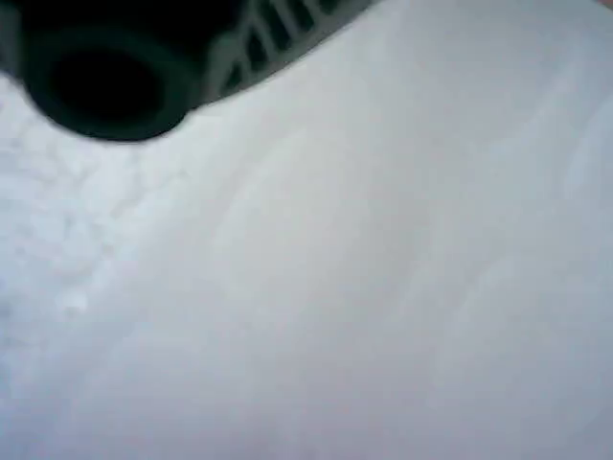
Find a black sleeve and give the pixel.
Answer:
[101,87]

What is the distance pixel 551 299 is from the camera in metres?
0.278

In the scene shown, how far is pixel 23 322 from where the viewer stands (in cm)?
26.6

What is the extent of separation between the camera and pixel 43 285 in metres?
0.264

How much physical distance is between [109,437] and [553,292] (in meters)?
0.295

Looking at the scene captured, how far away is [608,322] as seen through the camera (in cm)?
28.1

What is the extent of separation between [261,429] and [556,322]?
201mm

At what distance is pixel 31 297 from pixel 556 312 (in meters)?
0.327

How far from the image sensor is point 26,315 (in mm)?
265

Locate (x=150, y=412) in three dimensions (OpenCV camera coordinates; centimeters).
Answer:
(-9.4, 11.9, 27.4)

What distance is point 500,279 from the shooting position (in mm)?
276

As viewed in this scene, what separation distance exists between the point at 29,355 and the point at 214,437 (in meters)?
0.125

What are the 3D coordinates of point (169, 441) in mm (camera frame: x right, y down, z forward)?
(-83, 138, 276)

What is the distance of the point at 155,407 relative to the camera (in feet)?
0.900

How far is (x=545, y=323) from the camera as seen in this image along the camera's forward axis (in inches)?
10.98
